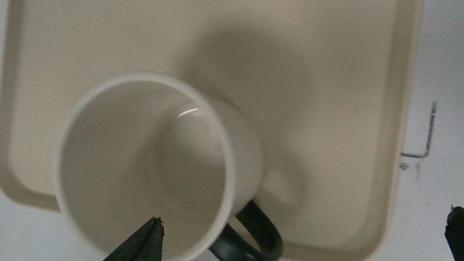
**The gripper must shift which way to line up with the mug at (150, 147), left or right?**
left

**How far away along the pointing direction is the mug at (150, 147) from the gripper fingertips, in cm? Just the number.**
13.8

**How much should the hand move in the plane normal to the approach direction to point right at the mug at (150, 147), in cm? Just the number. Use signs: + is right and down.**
-8.9, 5.9

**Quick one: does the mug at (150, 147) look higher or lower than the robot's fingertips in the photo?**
higher

